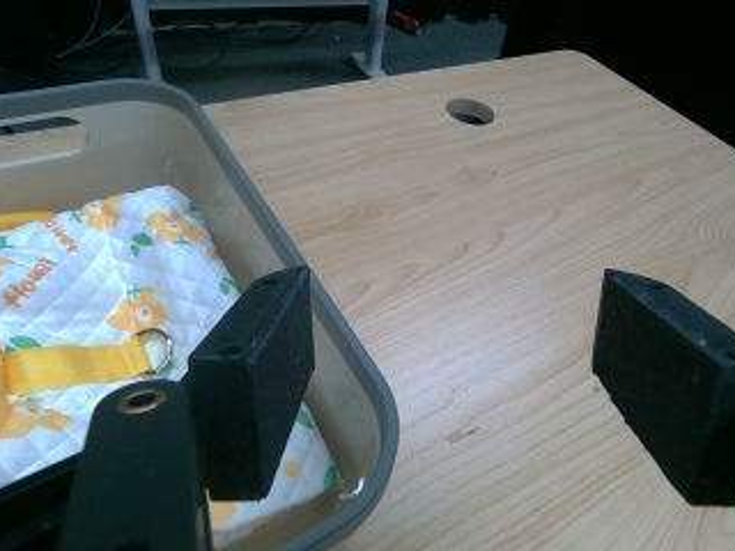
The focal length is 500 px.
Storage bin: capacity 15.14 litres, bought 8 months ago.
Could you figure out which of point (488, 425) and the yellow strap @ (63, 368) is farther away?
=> Point (488, 425).
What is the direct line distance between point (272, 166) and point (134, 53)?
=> Approx. 165.3 cm.
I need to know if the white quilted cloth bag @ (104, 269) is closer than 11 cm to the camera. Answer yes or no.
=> No.
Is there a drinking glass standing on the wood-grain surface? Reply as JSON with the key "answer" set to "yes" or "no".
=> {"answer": "no"}
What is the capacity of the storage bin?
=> 15.14 litres
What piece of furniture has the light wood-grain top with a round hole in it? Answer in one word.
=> Table
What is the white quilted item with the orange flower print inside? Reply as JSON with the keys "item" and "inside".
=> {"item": "white quilted item", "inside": "plastic bin"}
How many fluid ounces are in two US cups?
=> 16 fluid ounces
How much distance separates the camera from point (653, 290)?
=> Approx. 8.4 cm.
